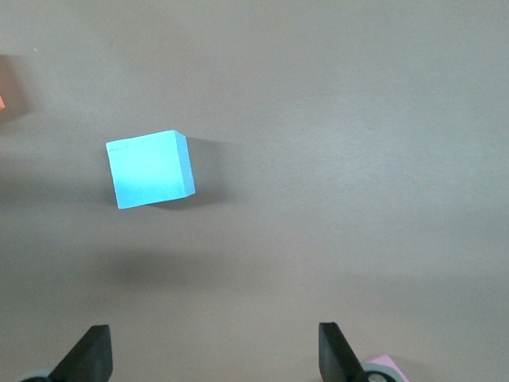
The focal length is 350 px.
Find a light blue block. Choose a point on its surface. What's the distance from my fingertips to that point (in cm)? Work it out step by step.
Where the fingertips would meet: at (216, 327), depth: about 16.4 cm
Light blue block: at (149, 165), depth: about 29.9 cm
Forward = object depth - fingertip depth = 29.9 - 16.4 = 13.5 cm
Right of the fingertips: about -6.6 cm
Down from the fingertips: about -8.8 cm
Distance = sqrt(forward^2 + right^2 + down^2) = sqrt(13.5^2 + (-6.6)^2 + (-8.8)^2) = 17.4 cm
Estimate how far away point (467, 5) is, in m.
0.342
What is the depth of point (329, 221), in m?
0.360
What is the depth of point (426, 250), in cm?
35.8
